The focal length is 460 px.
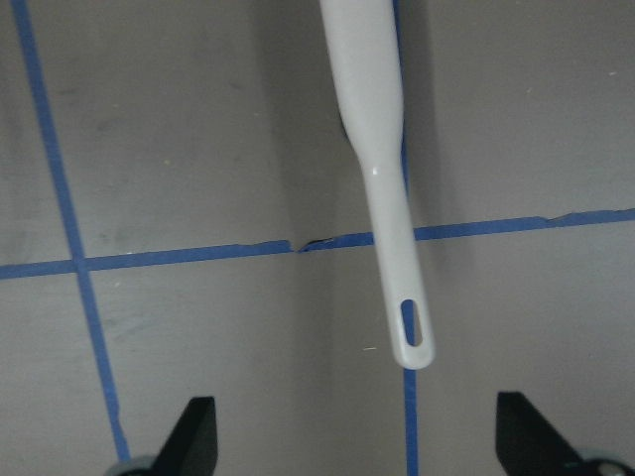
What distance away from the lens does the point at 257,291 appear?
1.137 ft

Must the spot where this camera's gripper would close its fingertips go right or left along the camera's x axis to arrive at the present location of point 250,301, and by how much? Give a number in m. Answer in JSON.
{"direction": "left", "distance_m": 0.066}

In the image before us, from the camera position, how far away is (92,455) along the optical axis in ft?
1.23

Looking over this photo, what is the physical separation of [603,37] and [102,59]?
33.8cm

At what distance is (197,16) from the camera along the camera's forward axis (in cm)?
29.7

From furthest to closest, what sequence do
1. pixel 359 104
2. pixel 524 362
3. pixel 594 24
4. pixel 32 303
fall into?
pixel 524 362
pixel 32 303
pixel 594 24
pixel 359 104

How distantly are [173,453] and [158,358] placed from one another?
0.871 feet

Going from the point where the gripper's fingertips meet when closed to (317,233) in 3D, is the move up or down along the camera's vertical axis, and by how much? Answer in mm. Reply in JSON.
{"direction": "up", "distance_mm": 61}

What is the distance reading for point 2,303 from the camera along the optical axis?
339mm

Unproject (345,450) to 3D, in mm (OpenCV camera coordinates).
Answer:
(19, 182, 386)

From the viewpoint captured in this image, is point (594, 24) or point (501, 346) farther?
point (501, 346)

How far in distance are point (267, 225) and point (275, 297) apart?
0.186 ft

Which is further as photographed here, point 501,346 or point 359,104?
point 501,346

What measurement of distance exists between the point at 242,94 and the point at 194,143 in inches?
1.85

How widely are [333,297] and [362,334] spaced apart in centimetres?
3.9

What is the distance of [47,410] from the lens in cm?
36.3

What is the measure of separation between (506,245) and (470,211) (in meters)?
0.04

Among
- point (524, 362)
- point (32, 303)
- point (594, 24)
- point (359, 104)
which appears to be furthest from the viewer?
point (524, 362)

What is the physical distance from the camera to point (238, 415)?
1.222ft

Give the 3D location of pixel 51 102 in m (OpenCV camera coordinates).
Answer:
(-0.182, -0.089, 0.306)

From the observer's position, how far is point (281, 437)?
1.247 ft

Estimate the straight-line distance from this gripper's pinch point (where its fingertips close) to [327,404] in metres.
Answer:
0.23

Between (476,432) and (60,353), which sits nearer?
(60,353)

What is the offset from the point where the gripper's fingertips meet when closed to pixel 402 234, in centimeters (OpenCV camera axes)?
(3.6, -6.0, 11.5)

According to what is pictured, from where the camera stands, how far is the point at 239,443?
1.244ft

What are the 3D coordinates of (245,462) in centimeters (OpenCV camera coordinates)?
(-6.5, 19.1, 38.4)

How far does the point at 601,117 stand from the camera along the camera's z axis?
0.33 metres
